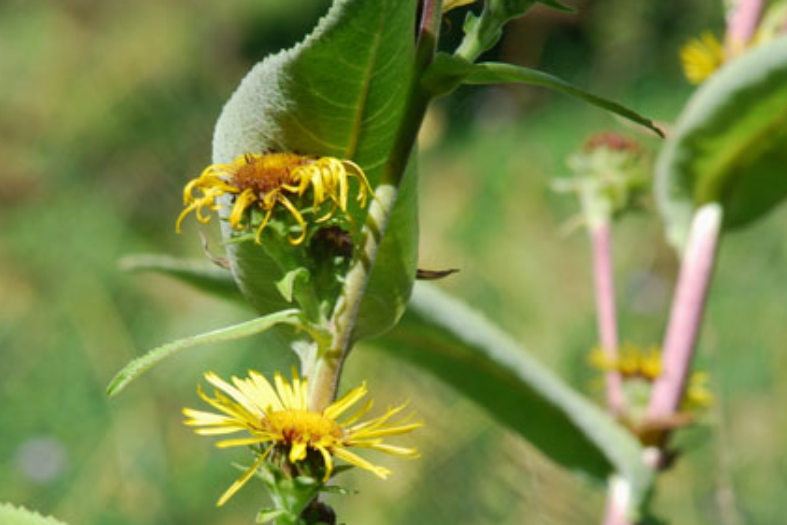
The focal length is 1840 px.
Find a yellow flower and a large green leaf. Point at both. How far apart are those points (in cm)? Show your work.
Yellow flower: at (296, 425), depth ≈ 44.2 cm
Large green leaf: at (483, 376), depth ≈ 65.5 cm
Difference across the image ≈ 5.9 cm
Depth difference = 65.5 - 44.2 = 21.3 cm
Straight-line distance = sqrt(difference across the image^2 + depth difference^2) = sqrt(5.9^2 + 21.3^2) = 22.1 cm
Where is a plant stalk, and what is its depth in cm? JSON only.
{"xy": [623, 501], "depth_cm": 65.0}
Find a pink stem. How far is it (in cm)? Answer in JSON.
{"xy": [686, 312], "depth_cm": 65.8}
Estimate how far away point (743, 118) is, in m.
0.621
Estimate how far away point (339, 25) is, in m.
0.436
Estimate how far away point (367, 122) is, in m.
0.456
